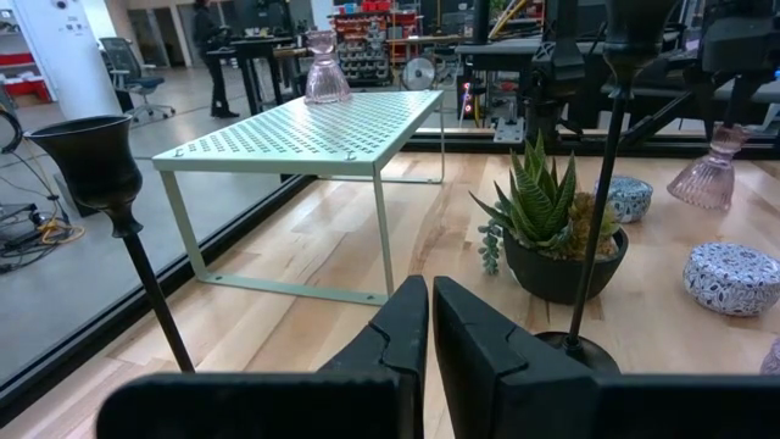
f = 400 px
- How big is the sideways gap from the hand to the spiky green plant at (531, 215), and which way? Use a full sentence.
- Centering the tool tip on the spiky green plant at (531, 215) calls for a sideways translation of 4.3 inches right.
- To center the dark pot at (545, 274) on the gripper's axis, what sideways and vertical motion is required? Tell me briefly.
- Go 4.7 inches right and 4.0 inches down.
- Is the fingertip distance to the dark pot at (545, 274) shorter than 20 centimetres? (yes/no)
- no
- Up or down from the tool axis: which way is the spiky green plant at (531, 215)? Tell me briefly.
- Go down.
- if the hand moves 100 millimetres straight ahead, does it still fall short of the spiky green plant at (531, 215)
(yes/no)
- yes
